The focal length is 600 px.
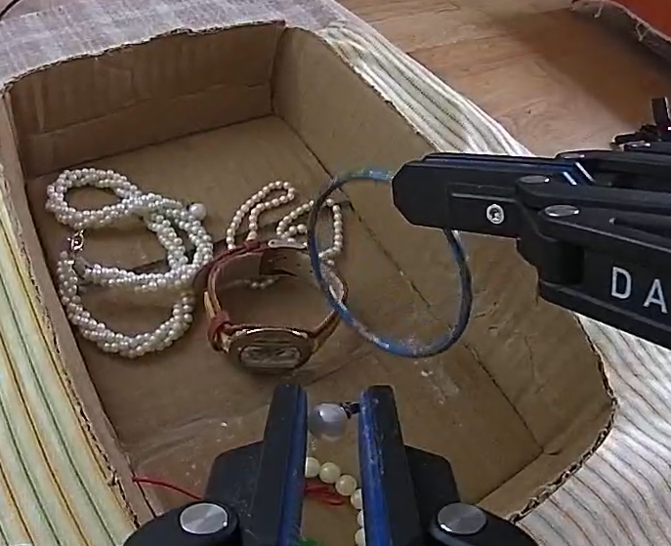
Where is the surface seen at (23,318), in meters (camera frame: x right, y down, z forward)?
(-0.134, 0.021, 0.235)

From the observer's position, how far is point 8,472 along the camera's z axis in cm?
19.3

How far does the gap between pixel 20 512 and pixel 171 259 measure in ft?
0.415

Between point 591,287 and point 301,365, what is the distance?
156mm

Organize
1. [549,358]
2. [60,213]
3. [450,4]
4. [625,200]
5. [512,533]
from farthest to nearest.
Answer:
[450,4] → [60,213] → [549,358] → [625,200] → [512,533]

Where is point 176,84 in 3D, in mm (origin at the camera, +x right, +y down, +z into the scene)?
(-83, -98, 295)

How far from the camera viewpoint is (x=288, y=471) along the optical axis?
91 mm

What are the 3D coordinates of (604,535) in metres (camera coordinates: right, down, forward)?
(0.116, 0.115, 0.225)

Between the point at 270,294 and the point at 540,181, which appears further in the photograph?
the point at 270,294

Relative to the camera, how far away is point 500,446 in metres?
0.241

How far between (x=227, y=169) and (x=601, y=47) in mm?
1365

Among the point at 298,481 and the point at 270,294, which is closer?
the point at 298,481

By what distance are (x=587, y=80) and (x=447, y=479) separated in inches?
51.56

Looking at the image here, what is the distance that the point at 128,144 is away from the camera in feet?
0.982

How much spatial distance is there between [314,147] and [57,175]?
13.9cm

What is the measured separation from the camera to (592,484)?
240mm

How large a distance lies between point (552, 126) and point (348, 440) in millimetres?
959

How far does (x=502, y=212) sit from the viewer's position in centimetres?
14.4

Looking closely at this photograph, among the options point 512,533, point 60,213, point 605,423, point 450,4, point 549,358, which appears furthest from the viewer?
point 450,4

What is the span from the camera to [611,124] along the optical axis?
3.612 feet

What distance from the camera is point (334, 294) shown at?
266 mm

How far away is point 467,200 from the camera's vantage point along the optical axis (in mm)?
153

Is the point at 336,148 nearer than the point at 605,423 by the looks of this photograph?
No
